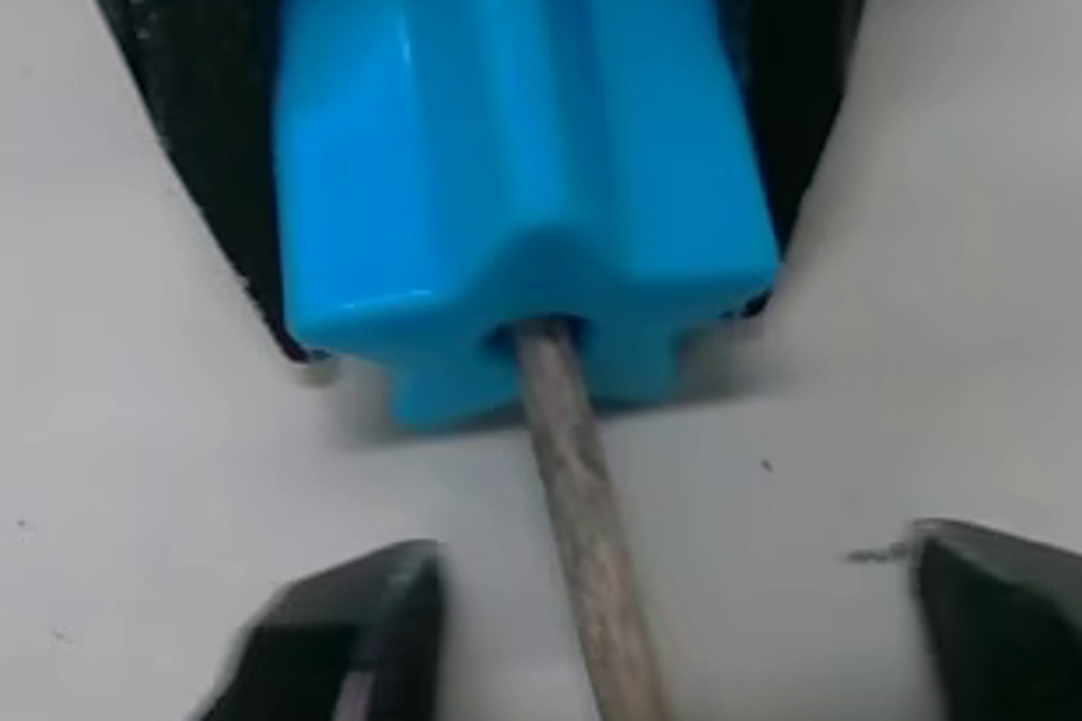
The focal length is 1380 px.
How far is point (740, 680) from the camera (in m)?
0.098
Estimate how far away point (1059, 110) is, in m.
0.115
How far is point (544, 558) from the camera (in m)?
0.102
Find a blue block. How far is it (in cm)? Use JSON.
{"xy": [516, 138], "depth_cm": 8.3}
